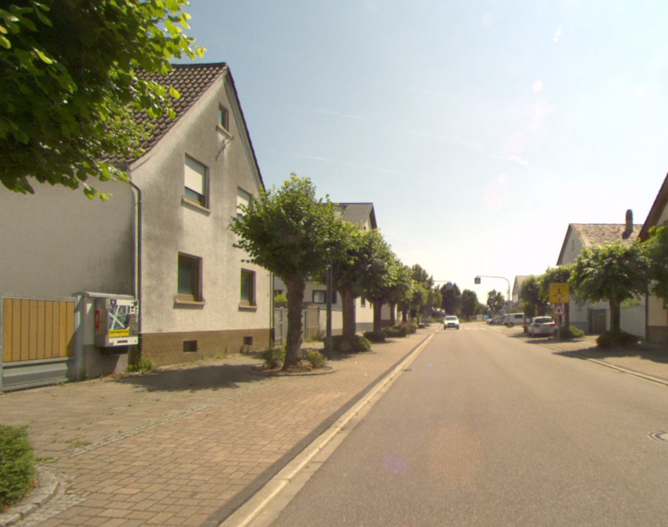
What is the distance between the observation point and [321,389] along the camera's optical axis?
10036 mm

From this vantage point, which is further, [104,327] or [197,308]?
[197,308]

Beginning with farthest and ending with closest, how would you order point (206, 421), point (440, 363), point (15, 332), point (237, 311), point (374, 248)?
point (374, 248) > point (237, 311) > point (440, 363) > point (15, 332) > point (206, 421)

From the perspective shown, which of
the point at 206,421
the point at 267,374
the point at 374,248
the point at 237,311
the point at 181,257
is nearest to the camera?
the point at 206,421

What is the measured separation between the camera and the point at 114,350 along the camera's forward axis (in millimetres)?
10799

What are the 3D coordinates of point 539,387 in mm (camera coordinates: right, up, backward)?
(4921, -2941, -9548)

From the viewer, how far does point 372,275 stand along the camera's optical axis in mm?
17181

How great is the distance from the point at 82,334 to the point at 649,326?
77.6 ft

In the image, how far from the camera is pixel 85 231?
40.2 feet

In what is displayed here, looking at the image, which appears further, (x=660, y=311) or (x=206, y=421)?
(x=660, y=311)

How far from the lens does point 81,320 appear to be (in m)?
10.5

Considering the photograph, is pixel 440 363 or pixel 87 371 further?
pixel 440 363

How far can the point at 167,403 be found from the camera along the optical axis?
8.67 m

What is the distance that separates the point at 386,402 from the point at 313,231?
475 centimetres

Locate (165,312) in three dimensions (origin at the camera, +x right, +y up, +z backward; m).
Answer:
(-4.10, -1.38, -13.01)

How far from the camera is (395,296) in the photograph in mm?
26224

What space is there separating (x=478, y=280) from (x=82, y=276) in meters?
46.7

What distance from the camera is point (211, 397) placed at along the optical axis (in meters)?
9.18

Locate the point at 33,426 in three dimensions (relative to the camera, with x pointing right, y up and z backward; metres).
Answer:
(-3.99, -2.33, -7.22)

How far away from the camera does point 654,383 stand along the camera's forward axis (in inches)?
382

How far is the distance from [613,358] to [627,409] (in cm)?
1064

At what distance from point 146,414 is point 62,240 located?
6.17 metres

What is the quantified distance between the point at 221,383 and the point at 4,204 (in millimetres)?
6338
